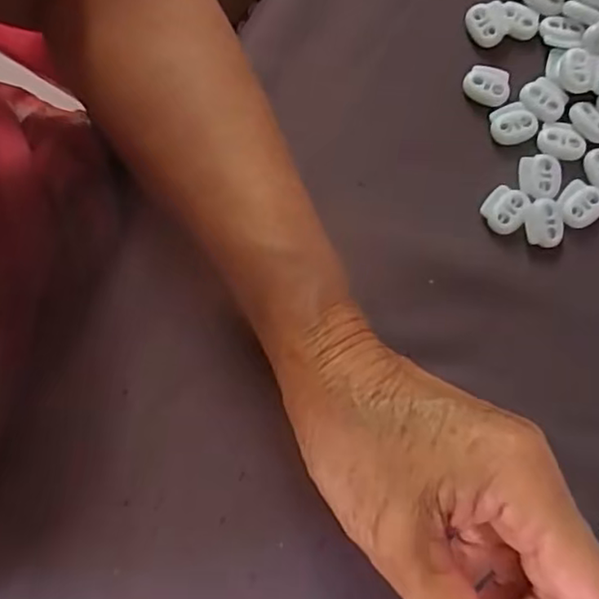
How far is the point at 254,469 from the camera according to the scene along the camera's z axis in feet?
0.880

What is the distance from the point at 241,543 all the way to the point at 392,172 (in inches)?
6.95

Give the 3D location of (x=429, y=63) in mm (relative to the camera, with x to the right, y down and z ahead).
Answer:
(65, -117, 296)

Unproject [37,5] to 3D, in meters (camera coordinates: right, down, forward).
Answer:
(-0.113, -0.128, 0.260)

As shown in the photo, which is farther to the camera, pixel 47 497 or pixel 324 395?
pixel 47 497

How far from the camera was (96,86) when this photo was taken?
10.00 inches

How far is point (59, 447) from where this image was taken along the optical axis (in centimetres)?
27.6

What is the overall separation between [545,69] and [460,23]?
1.89 inches

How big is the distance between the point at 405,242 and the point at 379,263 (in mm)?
16

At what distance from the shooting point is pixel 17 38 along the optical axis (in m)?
0.318

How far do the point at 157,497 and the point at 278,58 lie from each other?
0.211 meters

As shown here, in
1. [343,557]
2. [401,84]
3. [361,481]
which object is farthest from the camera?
[401,84]

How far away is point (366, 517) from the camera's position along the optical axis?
20.1 cm

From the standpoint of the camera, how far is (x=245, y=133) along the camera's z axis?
240 mm

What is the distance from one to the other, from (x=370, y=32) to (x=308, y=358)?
0.581ft

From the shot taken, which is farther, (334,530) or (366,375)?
(334,530)

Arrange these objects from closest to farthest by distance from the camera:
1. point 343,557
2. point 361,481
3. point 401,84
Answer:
point 361,481
point 343,557
point 401,84

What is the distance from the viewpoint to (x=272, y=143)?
0.811ft

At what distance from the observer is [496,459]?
19.1 cm

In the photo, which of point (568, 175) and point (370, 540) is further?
point (568, 175)

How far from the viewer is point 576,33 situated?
29.1 centimetres

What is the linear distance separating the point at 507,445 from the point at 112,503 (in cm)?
16.6

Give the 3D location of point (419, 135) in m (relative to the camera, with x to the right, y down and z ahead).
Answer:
(0.059, -0.080, 0.293)
